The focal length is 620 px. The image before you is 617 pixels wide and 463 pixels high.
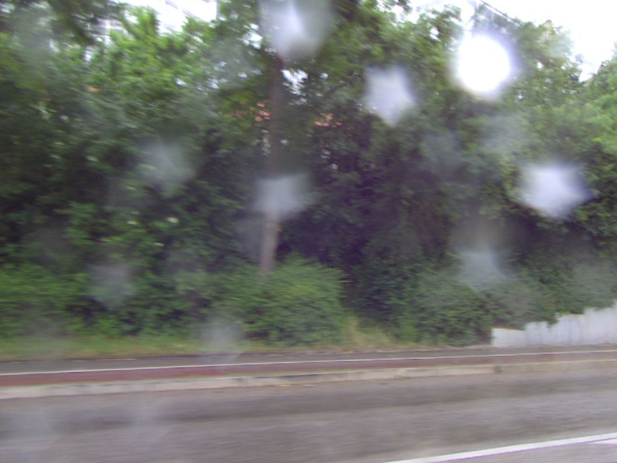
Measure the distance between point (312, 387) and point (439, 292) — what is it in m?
6.45

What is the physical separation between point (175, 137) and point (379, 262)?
5.92 meters

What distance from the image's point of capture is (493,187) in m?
14.2

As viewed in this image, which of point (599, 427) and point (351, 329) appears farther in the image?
point (599, 427)

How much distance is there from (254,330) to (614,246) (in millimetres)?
9815

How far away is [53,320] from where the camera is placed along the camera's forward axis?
13.0m

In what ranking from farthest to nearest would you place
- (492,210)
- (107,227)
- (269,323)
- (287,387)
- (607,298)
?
(607,298) → (107,227) → (492,210) → (269,323) → (287,387)

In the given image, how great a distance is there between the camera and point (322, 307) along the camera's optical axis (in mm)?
13116

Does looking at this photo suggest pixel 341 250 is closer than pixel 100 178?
No

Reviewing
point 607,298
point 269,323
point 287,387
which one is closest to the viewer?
point 287,387

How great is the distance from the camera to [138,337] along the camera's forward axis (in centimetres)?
1228

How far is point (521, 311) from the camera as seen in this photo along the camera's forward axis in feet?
49.0

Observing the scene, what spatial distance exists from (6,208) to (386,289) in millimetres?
9854

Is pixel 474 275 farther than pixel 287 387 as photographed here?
Yes

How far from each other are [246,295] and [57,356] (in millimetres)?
4101

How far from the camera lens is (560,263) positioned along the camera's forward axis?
16227 mm

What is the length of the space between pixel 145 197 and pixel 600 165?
10.6 m

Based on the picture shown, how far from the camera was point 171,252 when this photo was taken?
548 inches

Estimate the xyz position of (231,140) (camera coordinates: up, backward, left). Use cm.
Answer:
(198, -1438, 176)

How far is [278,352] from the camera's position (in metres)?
11.8

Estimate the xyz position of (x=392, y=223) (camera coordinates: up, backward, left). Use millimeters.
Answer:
(171, -16358, -2191)

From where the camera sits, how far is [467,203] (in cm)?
1542

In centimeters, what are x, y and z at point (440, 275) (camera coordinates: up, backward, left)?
(-102, -1472, -310)
